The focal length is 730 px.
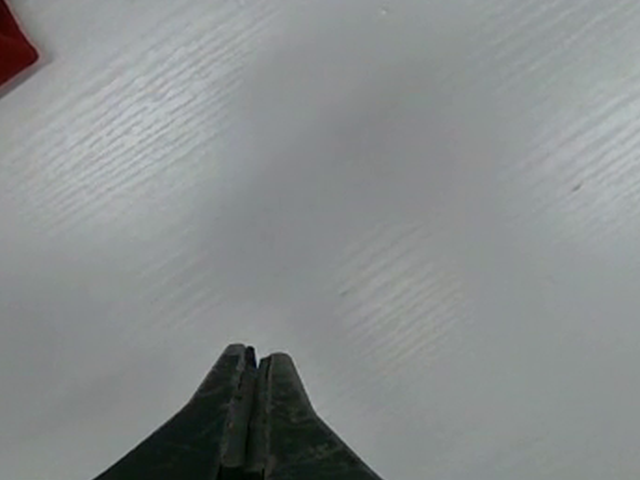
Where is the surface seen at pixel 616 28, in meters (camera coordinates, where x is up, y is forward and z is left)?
(0.061, 0.218, -0.086)

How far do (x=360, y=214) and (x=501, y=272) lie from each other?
0.159 ft

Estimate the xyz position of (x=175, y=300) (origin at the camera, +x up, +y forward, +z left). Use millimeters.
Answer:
(-19, 225, 45)

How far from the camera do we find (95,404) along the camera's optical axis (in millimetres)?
229

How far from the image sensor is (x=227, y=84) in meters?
0.213

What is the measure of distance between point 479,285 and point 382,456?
0.214 feet

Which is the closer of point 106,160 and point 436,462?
point 106,160

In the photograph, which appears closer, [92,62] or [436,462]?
[92,62]

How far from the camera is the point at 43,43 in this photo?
8.18 inches

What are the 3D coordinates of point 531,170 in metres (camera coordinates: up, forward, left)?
(0.021, 0.224, -0.064)

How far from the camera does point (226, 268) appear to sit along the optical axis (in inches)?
8.81

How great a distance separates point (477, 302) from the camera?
0.231 m

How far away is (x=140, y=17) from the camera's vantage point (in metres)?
0.208

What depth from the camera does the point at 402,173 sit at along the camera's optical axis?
222 millimetres

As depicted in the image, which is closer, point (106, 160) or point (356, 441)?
point (106, 160)

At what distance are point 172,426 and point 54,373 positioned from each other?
14.4cm

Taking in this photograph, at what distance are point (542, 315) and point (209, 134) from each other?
0.119 m

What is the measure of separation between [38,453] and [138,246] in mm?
78

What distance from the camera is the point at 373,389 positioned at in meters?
0.235

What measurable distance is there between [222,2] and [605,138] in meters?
0.120

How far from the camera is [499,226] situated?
0.227 meters
